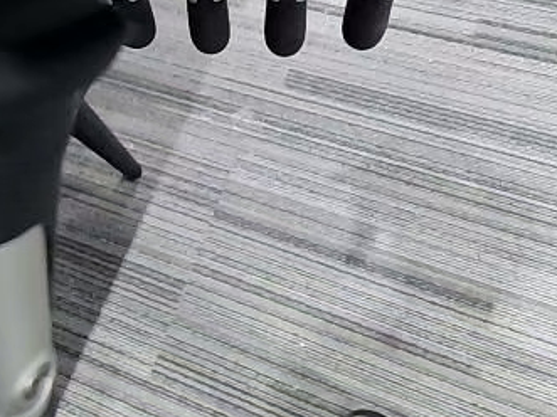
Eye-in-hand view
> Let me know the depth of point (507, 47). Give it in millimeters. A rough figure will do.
695
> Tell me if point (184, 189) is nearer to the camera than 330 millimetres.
nope
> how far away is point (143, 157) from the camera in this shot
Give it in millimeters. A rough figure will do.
683
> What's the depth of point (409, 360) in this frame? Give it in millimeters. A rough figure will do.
597
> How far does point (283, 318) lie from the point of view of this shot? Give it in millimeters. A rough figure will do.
616
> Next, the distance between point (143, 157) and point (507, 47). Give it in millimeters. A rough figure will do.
494
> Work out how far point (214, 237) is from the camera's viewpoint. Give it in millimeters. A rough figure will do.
646
